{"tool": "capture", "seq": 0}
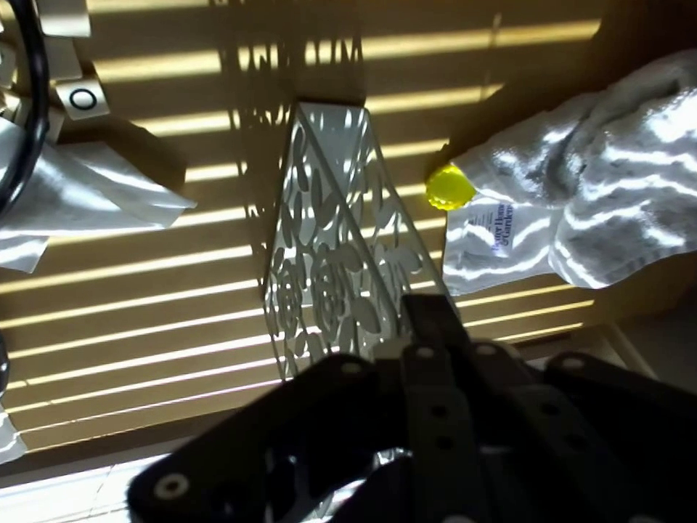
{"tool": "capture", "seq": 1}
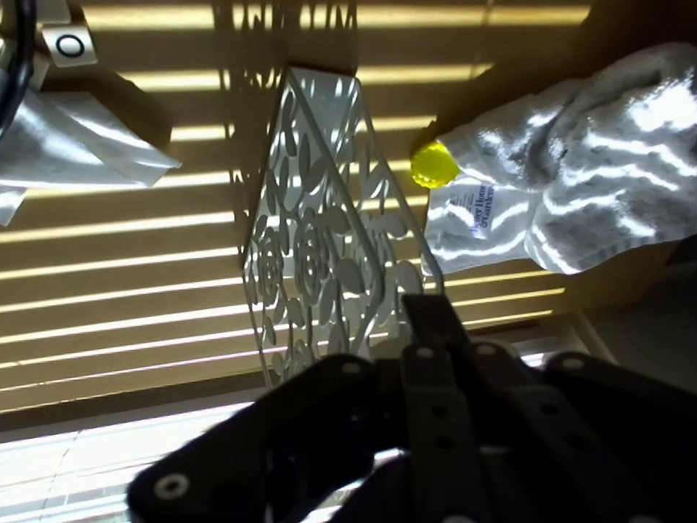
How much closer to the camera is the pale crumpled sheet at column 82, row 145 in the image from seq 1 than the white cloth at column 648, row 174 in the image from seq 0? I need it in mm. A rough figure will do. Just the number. 61
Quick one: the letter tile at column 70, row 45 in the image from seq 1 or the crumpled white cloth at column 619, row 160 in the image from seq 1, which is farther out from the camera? crumpled white cloth
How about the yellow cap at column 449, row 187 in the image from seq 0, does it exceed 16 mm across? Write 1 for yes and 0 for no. 1
